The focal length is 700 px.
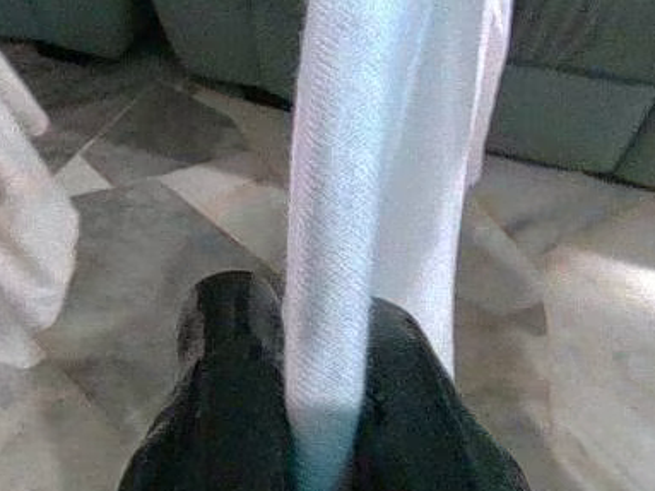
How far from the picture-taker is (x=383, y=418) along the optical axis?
0.208 ft

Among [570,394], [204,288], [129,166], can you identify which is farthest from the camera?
[129,166]

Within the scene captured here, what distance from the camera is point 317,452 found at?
0.064 meters

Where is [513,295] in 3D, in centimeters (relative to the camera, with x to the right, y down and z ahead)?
(24.4, 6.7, 94.3)

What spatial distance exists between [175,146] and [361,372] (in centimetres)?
105.4

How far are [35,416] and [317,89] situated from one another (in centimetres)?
84.5

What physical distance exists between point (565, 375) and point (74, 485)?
0.604 m

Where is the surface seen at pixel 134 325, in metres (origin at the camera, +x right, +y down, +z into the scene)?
(-0.254, 0.105, 0.875)

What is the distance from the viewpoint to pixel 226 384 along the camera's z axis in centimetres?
6.6

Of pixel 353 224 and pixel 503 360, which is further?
pixel 503 360

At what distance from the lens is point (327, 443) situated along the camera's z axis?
6.4cm

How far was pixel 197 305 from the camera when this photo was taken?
83mm

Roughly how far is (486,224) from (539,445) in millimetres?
325

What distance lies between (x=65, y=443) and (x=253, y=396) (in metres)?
0.806

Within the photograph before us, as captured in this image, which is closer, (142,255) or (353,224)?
(353,224)

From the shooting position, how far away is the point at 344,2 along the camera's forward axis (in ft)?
0.203

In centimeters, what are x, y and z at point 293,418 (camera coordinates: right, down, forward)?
(-0.3, 1.6, 6.4)

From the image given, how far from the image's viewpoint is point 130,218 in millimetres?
982

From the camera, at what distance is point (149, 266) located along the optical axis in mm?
933

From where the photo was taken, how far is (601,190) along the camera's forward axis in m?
1.064

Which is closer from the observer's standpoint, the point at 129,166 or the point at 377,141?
the point at 377,141

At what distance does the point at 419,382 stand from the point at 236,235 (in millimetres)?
911

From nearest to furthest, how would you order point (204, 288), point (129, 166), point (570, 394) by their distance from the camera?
point (204, 288)
point (570, 394)
point (129, 166)
